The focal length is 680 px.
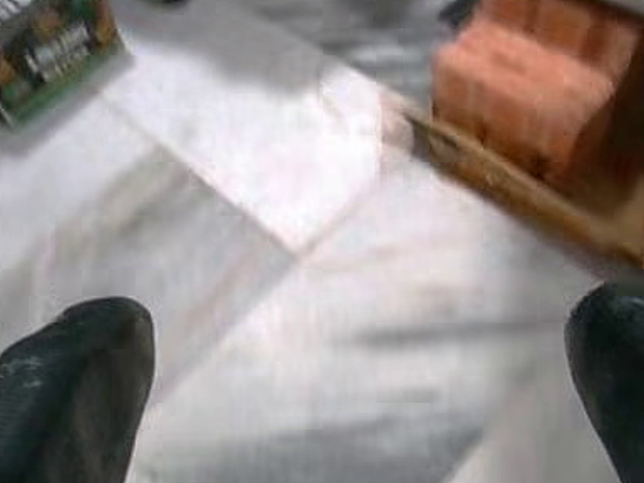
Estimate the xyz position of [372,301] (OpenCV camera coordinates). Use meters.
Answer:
(0.064, 0.077, 0.848)

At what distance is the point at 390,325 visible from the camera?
0.828 metres

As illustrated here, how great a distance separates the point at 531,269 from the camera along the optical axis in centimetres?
84.1

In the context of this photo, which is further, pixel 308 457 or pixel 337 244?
pixel 337 244

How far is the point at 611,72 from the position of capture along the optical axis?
81.0 cm

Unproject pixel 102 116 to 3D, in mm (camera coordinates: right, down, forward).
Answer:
(-351, -200, 1102)

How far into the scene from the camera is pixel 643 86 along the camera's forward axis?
87.1cm

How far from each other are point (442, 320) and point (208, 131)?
47.4 cm

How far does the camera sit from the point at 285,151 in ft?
3.295

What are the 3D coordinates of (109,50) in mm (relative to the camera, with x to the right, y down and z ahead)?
(-358, -321, 1166)

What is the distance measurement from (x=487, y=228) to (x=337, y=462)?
35.9 cm

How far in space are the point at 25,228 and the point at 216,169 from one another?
0.958 ft

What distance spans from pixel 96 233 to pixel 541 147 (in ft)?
2.022

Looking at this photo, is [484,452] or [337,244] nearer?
[484,452]

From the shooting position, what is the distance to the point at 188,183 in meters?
0.997

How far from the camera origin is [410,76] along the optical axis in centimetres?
104.7

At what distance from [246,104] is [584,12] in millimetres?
505

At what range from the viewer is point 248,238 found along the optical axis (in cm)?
92.7

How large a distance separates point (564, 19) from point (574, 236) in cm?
26.1

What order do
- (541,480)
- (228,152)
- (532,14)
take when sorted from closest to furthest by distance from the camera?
1. (541,480)
2. (532,14)
3. (228,152)

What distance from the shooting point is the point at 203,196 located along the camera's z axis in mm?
979

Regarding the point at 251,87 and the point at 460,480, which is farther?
the point at 251,87

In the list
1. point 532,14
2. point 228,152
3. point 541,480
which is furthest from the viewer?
point 228,152
